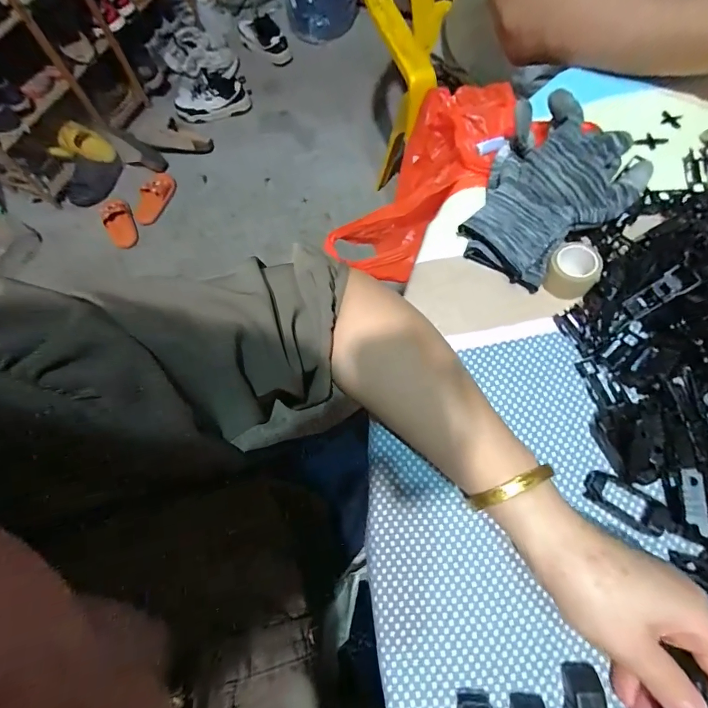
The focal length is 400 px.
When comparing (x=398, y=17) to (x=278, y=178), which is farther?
(x=278, y=178)

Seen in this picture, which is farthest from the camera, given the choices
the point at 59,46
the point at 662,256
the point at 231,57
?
the point at 231,57

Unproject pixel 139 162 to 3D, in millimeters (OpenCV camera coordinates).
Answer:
(-841, -750, 1567)

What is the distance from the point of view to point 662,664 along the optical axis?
190 millimetres

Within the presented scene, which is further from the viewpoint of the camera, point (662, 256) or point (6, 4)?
point (6, 4)

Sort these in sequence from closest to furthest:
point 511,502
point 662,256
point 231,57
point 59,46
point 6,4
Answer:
point 511,502 → point 662,256 → point 6,4 → point 59,46 → point 231,57

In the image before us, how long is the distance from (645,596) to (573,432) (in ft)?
0.373

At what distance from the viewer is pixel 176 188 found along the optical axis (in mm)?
1544

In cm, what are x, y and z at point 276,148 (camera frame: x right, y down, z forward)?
(-29.7, -78.3, 152.7)

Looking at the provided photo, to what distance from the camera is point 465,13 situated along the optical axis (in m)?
0.860

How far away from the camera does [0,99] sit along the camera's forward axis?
4.311ft

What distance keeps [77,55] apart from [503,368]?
1.921 m

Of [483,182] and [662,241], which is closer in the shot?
[662,241]

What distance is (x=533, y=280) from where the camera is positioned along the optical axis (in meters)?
0.321

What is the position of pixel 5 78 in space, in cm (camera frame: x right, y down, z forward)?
(-117.9, -92.9, 135.3)

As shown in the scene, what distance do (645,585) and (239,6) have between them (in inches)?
106.57

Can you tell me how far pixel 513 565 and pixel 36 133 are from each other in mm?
2035

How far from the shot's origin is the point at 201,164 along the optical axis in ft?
5.193

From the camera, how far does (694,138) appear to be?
1.227 ft

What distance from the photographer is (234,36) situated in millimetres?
1966

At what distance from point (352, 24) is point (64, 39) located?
1134mm

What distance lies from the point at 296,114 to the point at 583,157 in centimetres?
152.1

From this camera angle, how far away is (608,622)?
7.61 inches
